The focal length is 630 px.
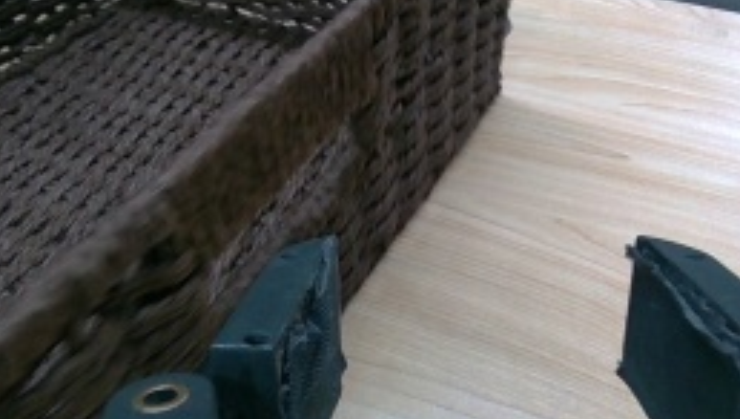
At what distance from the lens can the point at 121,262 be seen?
4.67 inches

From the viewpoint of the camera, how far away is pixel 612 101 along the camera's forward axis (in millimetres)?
343

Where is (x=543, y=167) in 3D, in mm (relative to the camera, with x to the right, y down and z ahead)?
(88, -21, 309)

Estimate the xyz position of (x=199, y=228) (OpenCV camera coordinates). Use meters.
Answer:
(-0.036, 0.004, 0.136)

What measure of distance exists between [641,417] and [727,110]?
8.06 inches

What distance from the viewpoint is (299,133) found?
0.543 feet

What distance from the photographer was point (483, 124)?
336 millimetres

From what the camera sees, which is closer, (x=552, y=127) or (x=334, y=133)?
(x=334, y=133)

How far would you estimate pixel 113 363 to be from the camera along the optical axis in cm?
10.7

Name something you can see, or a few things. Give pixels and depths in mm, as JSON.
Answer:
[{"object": "table", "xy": [629, 187], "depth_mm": 295}]

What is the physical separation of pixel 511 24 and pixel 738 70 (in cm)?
14.2

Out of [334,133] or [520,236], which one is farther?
[520,236]

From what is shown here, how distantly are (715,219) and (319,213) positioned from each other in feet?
0.620

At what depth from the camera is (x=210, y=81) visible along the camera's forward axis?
14.09 inches

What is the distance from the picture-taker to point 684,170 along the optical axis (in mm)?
301

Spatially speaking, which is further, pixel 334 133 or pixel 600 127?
pixel 600 127

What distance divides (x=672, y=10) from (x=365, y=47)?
0.314m

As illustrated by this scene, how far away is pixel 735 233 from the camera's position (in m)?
0.270
